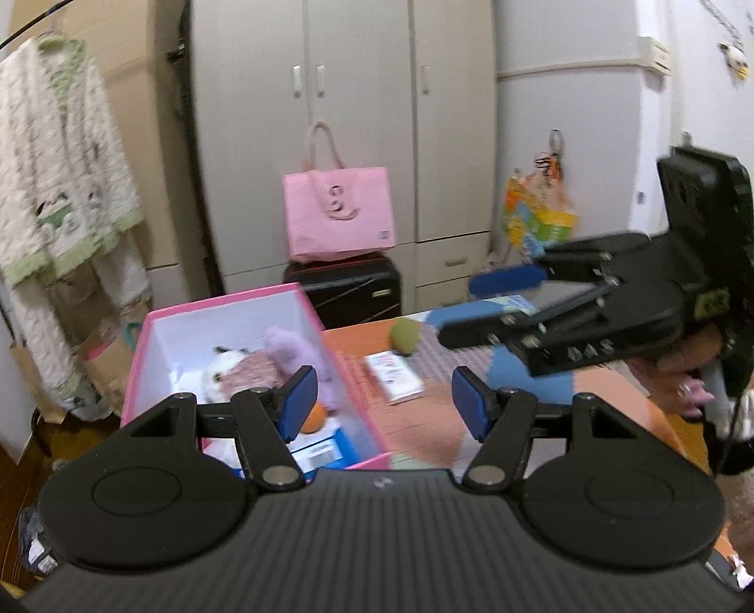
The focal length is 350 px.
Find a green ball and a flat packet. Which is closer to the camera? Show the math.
Green ball: at (405, 335), depth ≈ 48.4 cm
Flat packet: at (394, 377), depth ≈ 41.2 cm
Compare the depths: 41.2 < 48.4
Closer to the camera: flat packet
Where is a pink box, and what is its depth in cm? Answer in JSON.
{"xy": [222, 302], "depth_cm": 41.2}
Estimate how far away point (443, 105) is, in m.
1.093
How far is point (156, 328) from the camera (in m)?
0.384
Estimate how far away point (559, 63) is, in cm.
82.0
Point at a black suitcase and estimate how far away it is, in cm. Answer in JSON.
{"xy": [344, 293], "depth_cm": 101.4}
